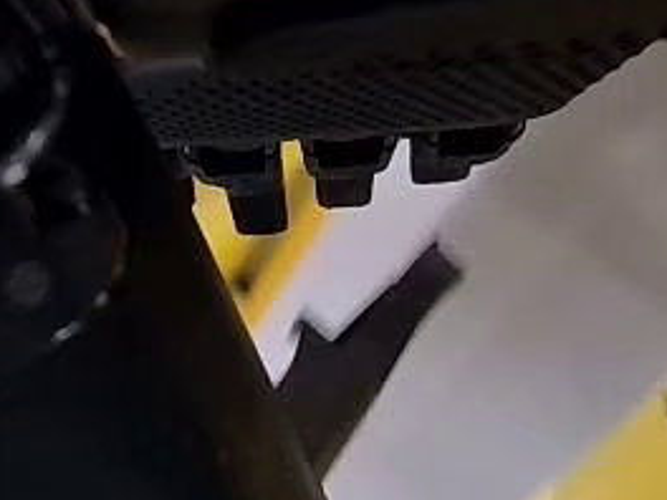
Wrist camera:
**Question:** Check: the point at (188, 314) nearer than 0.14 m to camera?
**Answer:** Yes.

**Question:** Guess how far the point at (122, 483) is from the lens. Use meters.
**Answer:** Approx. 0.059 m.

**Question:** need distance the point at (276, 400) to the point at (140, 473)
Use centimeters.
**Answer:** Approx. 1.6 cm.

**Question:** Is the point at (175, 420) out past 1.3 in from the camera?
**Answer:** Yes.

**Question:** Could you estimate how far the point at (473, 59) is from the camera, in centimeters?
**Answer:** Approx. 7.0 cm.

